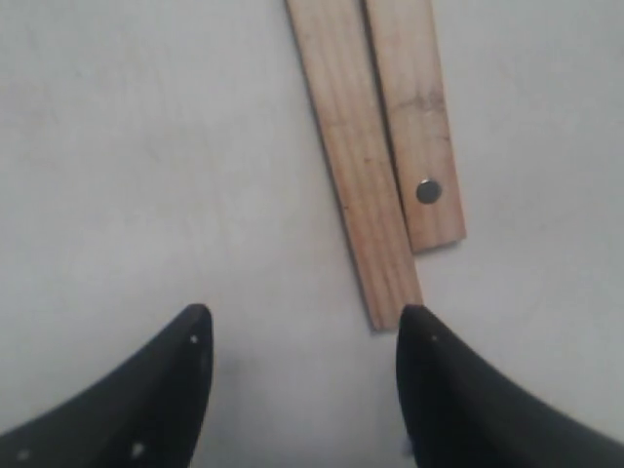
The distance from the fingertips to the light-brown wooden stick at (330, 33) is 0.08 metres.
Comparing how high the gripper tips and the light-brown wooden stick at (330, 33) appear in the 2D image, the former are lower.
